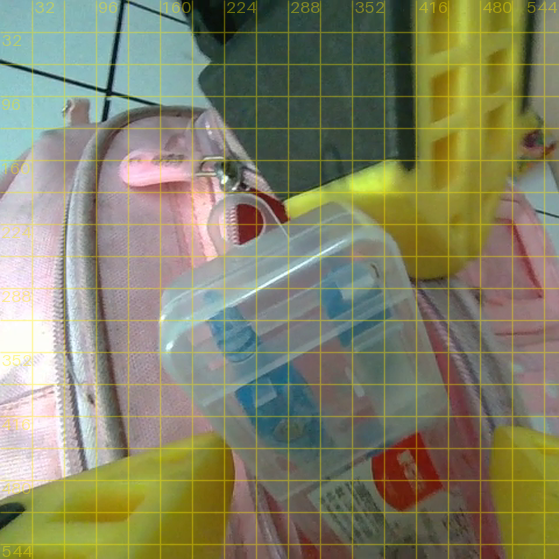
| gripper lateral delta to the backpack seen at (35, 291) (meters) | left 0.098 |
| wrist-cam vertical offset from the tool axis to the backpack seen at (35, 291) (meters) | up 0.008 |
